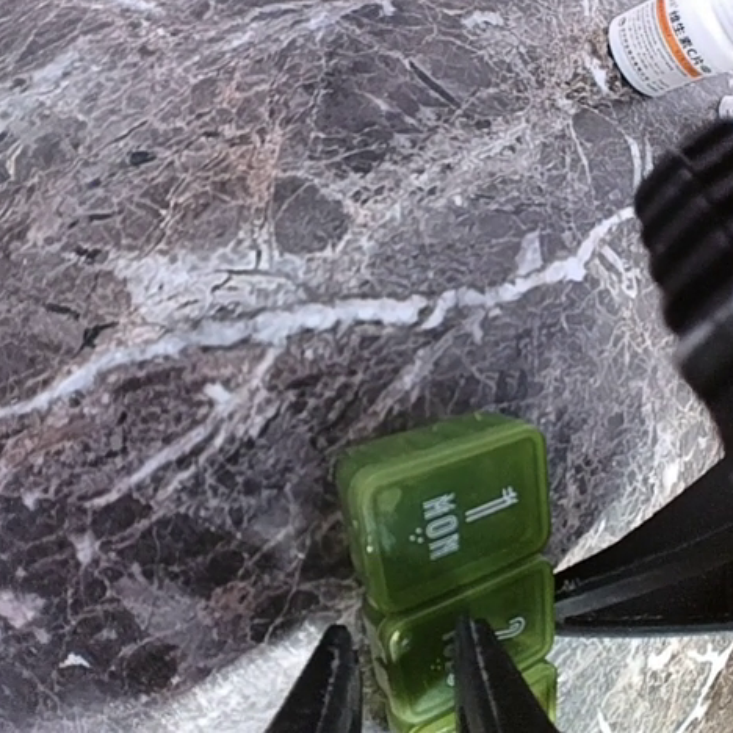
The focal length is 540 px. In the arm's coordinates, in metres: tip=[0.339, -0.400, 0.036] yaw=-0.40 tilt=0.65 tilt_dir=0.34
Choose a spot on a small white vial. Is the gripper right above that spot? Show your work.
Small white vial: at (699, 28)
Spot straight below the gripper: (408, 644)
Gap right in the image ~ 0.095 m
Gap up in the image ~ 0.152 m
Image right, in the arm's axes = (cos(yaw), sin(yaw)) = (cos(-0.40), sin(-0.40)) = (0.921, -0.389)
Image up, in the arm's axes = (-sin(yaw), cos(yaw)) = (0.389, 0.921)
Move = gap right * image right + gap up * image up = 0.095 * (0.921, -0.389) + 0.152 * (0.389, 0.921) = (0.147, 0.103) m
Goal = tip + move = (0.339, -0.400) + (0.147, 0.103) = (0.486, -0.297) m
Distance to move = sqrt(0.147**2 + 0.103**2) = 0.179 m
Lined up (within 0.02 m)? 0.179 >= 0.02, so no
